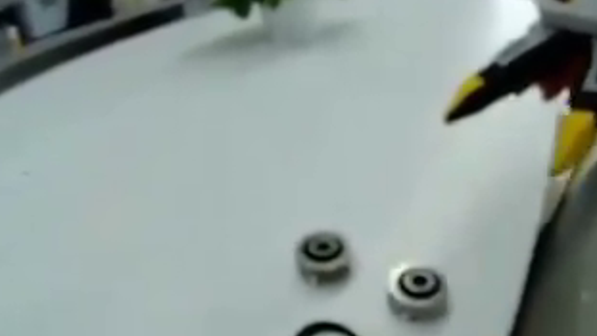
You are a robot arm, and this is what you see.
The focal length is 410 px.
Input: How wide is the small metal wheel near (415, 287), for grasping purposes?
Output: 0.039m
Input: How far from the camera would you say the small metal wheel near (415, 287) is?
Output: 0.264m
